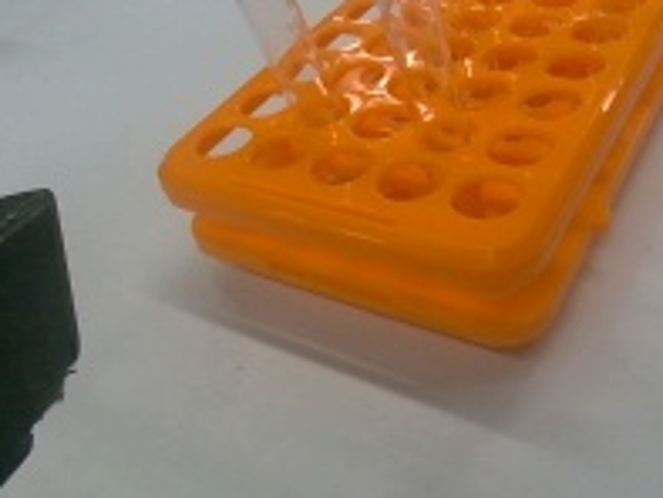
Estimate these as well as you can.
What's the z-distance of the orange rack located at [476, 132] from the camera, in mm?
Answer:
209 millimetres
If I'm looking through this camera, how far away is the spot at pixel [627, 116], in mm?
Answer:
216 millimetres
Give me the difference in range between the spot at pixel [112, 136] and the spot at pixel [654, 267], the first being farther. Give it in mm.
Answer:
134 millimetres
